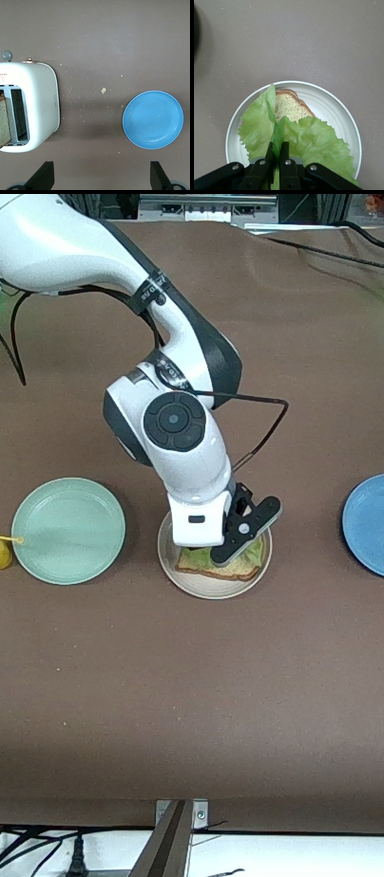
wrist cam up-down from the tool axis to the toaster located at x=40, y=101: up by 45 millimetres
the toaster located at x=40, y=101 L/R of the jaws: left
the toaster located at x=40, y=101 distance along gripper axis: 241 millimetres
